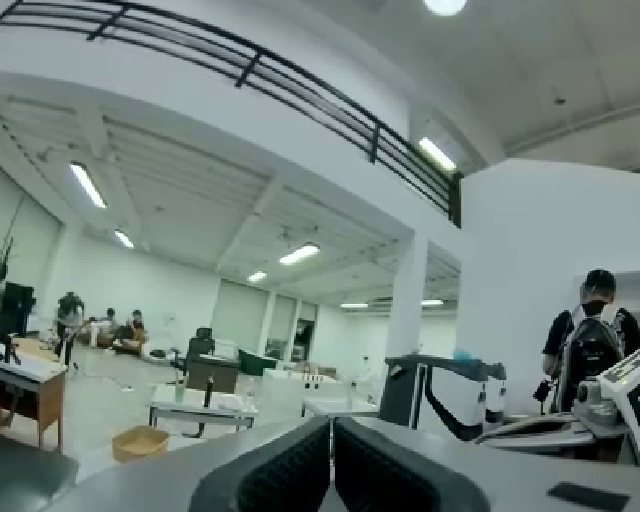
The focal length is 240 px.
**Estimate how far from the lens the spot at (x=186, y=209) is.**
Approximately 364 centimeters.

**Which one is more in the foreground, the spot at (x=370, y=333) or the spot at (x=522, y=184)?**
Going with the spot at (x=522, y=184).

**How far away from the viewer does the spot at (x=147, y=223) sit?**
The depth is 444 centimeters.

